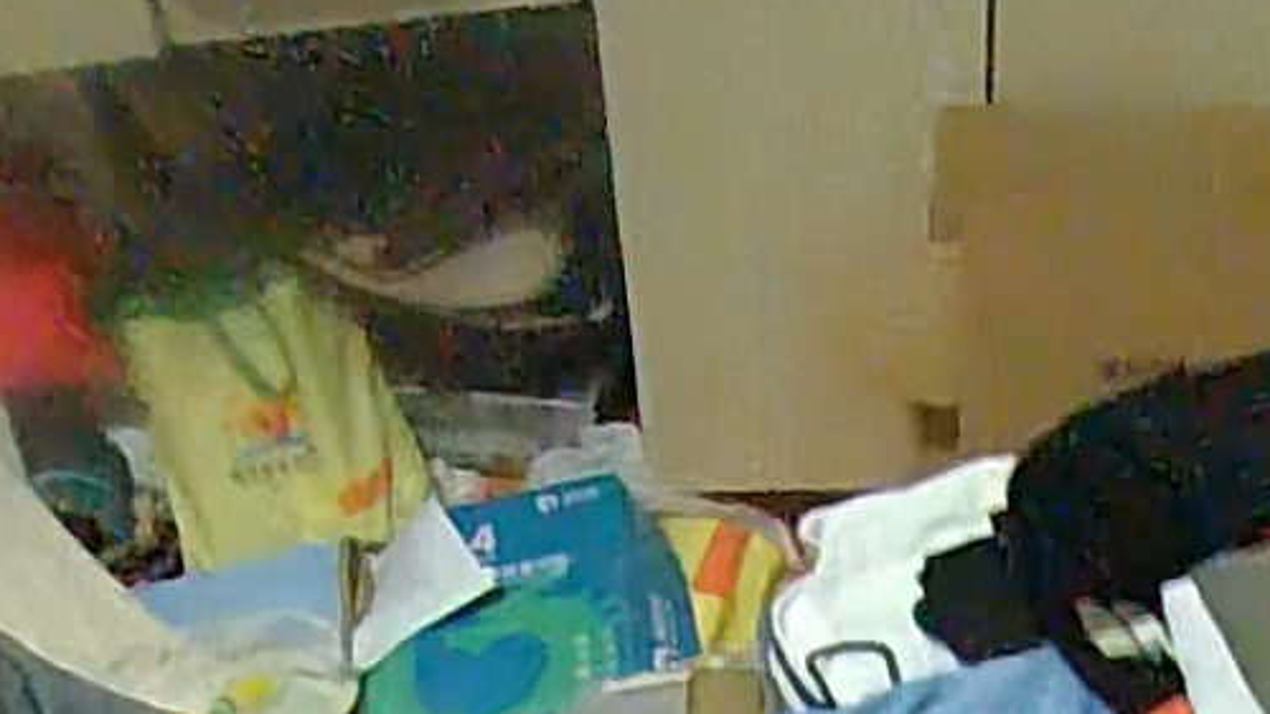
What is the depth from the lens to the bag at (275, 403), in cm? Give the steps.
Edges: (277, 271), (361, 543)
Physical span parallel to the image plane ≈ 31.8 cm
Span in the image = √((361 − 277)² + (543 − 271)²) = 285 px
Focal length ≈ 1490 px
Depth = focal length × physical span ÷ span in the image = 1490 × 31.8 ÷ 285 = 166.3 cm
